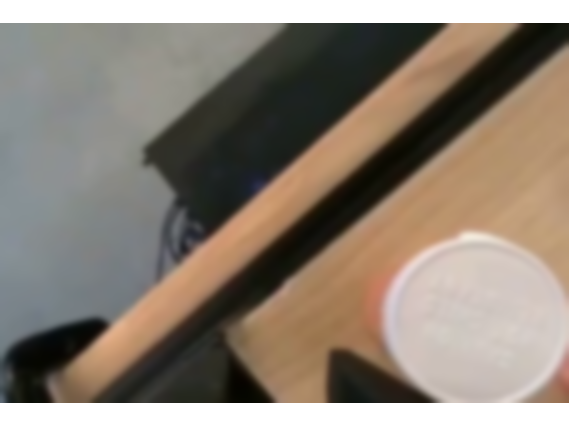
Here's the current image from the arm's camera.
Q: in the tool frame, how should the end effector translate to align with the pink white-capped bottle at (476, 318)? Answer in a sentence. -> The planar move that aligns the end effector with the pink white-capped bottle at (476, 318) is 1.2 inches to the right and 0.7 inches up.
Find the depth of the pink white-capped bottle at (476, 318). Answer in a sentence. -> The distance from the camera to the pink white-capped bottle at (476, 318) is 3.6 inches.
